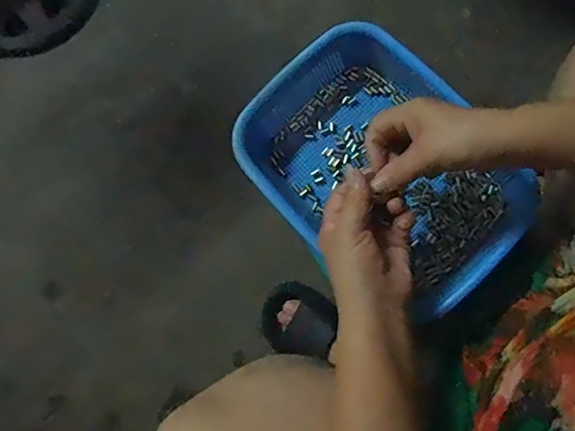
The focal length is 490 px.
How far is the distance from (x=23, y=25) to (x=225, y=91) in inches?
14.46

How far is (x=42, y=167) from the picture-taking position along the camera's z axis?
861 mm

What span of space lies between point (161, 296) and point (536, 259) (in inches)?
24.49

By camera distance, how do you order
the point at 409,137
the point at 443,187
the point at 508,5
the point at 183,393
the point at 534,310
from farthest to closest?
the point at 183,393, the point at 508,5, the point at 443,187, the point at 534,310, the point at 409,137

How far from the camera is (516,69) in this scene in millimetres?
770

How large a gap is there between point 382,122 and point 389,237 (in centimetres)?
10.2

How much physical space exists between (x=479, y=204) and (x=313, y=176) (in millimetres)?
189

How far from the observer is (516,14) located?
0.71 metres

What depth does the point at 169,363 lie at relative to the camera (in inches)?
34.20

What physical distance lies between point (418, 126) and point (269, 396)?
252 mm

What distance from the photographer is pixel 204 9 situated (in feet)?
3.07

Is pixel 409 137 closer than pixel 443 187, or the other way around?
pixel 409 137

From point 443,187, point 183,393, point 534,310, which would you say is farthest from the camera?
point 183,393

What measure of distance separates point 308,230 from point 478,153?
19.1 centimetres

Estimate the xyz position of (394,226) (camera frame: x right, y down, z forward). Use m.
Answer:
(0.097, 0.009, 0.429)

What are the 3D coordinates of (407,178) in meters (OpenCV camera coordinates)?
(0.101, -0.030, 0.391)

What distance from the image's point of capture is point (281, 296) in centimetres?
78.1

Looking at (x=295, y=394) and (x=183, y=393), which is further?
(x=183, y=393)

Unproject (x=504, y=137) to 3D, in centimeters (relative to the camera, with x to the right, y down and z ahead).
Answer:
(17.0, -6.1, 35.6)

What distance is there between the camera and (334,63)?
1.827ft

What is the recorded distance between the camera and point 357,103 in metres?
0.56

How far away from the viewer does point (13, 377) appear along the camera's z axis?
95.5 centimetres

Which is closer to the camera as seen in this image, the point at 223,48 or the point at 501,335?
the point at 501,335
